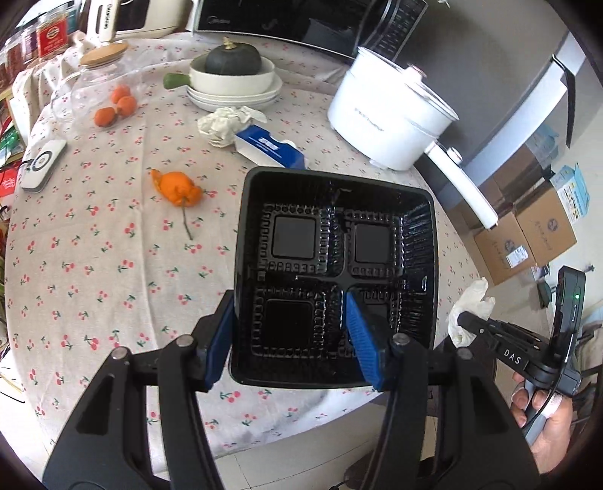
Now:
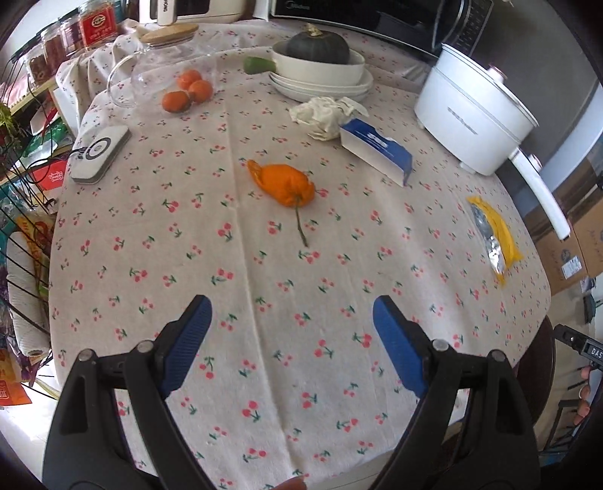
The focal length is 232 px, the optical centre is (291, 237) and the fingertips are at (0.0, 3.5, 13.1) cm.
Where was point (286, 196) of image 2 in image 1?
[176, 199]
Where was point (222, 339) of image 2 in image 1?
[124, 315]
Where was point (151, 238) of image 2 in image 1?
[78, 236]
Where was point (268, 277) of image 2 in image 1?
[159, 265]
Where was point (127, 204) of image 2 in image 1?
[62, 209]
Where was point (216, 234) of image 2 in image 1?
[123, 232]
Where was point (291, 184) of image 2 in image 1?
[178, 189]
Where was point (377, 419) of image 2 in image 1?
[261, 394]
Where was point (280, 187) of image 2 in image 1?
[172, 192]
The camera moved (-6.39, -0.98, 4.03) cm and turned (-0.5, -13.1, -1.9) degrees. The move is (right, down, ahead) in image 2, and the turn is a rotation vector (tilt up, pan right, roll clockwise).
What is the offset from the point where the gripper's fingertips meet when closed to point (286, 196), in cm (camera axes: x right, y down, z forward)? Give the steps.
In image 1: (176, 199)
Lens distortion: too large to triangulate
Estimated depth ≈ 20.9 cm
Right of the camera = (x − centre x) × depth / focal length = (286 − 291) × 20.9 / 232 = -0.5 cm
Down from the camera = (y − centre y) × depth / focal length = (196 − 237) × 20.9 / 232 = -3.7 cm
Offset = (right, down, depth) − fingertips = (-0.5, -3.7, 20.9) − (0.0, 3.5, 13.1) = (-0.5, -7.2, 7.8) cm
Between the fingers? no
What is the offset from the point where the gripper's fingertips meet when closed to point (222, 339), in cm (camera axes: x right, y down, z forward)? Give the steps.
In image 1: (124, 315)
Lens distortion: too large to triangulate
Estimated depth ≈ 15.7 cm
Right of the camera ≈ -5.2 cm
Down from the camera ≈ 7.6 cm
Offset = (right, down, depth) − fingertips = (-5.2, 7.6, 15.7) − (0.0, 3.5, 13.1) = (-5.2, 4.1, 2.6) cm
Between the fingers? no
